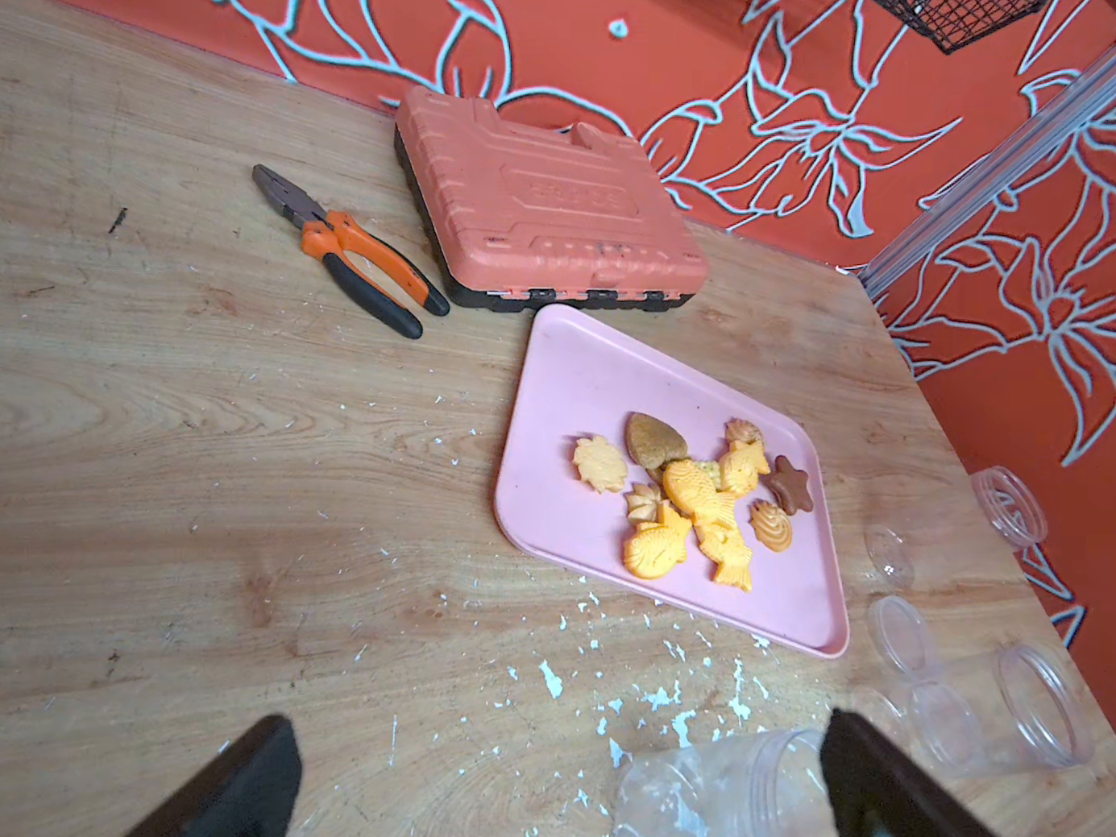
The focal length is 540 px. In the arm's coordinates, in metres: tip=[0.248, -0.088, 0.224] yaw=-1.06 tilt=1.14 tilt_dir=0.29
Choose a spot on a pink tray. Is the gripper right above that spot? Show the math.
Pink tray: at (576, 369)
Going straight down, the gripper lands at: (359, 807)
Gap right in the picture ≈ 0.117 m
Gap up in the picture ≈ 0.290 m
Picture right, in the arm's axes = (cos(yaw), sin(yaw)) = (cos(-1.06), sin(-1.06)) = (0.489, -0.872)
Picture up, in the arm's axes = (-sin(yaw), cos(yaw)) = (0.872, 0.489)
Move = gap right * picture right + gap up * picture up = 0.117 * (0.489, -0.872) + 0.290 * (0.872, 0.489) = (0.310, 0.040) m
New position = tip + move = (0.248, -0.088) + (0.310, 0.040) = (0.558, -0.048) m
Length of the move = sqrt(0.310^2 + 0.040^2) = 0.313 m
Lined up (within 0.02 m)? 0.313 >= 0.02, so no
